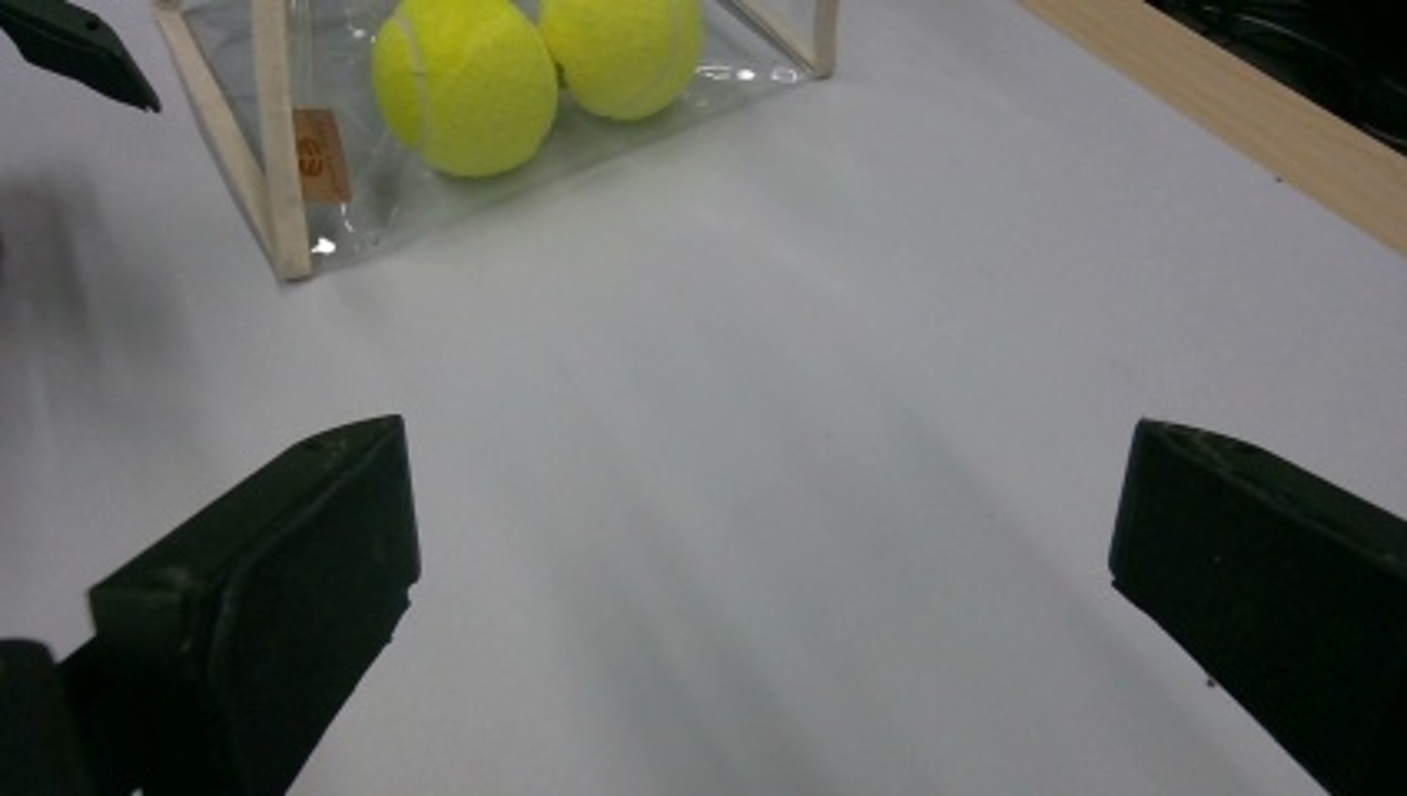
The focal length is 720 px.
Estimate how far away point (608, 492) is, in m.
0.22
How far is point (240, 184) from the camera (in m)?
0.28
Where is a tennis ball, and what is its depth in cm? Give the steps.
Pixel: (462, 61)
Edge pixels: (373, 87), (555, 87)
Size in the image = 555 − 373 = 182 px
Physical size ≈ 6.4 cm
Depth = focal length × physical size / size in the image = 720 × 6.4 / 182 = 25.3 cm
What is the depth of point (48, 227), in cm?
27.6
